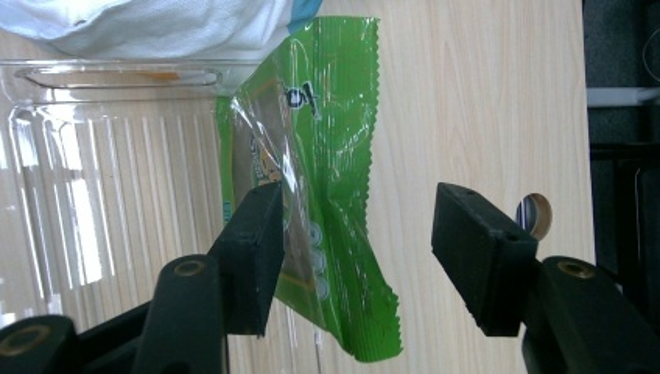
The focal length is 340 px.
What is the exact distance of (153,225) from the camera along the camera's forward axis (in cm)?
22.2

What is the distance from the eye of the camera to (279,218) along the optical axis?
0.092 m

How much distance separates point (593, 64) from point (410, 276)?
4.395ft

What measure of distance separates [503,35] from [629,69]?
4.445 feet

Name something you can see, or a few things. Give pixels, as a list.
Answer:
- clear tray (101, 156)

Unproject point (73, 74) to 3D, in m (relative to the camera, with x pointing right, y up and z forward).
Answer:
(-0.156, 0.069, 0.205)

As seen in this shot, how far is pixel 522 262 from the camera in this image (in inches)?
2.78

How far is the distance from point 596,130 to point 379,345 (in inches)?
57.08

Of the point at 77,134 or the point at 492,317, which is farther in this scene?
the point at 77,134

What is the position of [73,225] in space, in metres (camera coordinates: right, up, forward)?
(-0.158, -0.024, 0.208)

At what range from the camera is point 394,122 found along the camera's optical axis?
0.276 metres

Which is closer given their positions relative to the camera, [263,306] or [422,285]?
[263,306]

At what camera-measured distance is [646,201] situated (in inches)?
34.54

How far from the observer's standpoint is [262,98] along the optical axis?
12.7 cm

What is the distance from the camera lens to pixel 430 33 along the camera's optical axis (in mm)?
284

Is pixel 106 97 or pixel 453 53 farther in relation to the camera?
pixel 453 53

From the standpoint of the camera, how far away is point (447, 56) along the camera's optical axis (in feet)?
0.951

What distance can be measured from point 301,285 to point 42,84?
0.200 metres
